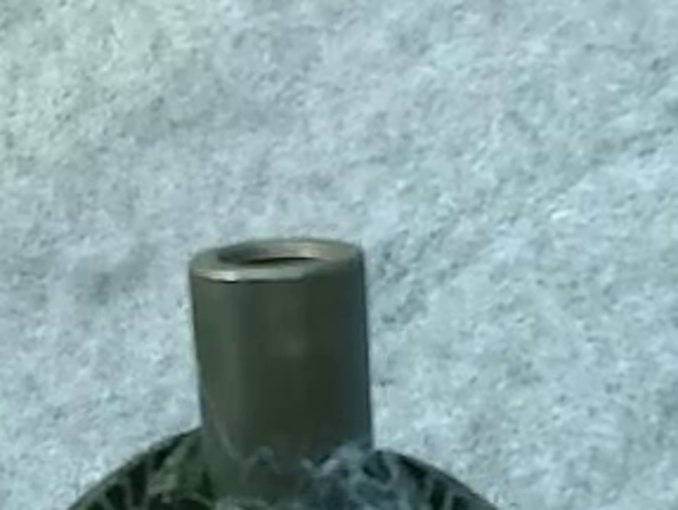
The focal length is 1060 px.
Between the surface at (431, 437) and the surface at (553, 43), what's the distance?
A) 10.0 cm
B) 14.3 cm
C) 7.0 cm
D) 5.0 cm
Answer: C
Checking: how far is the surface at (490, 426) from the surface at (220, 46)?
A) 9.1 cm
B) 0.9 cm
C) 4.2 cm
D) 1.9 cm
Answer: A
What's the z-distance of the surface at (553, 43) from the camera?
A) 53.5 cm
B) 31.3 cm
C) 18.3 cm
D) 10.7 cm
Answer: C
